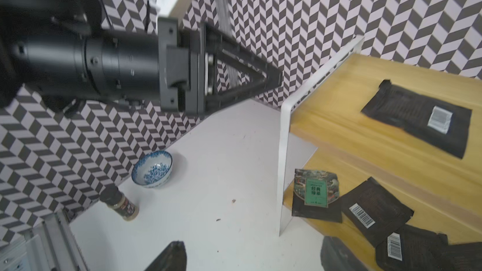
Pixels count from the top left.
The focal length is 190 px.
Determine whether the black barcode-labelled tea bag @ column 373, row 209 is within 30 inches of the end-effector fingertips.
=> Yes
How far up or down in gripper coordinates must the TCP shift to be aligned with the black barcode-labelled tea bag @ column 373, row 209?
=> Down 5.6 inches
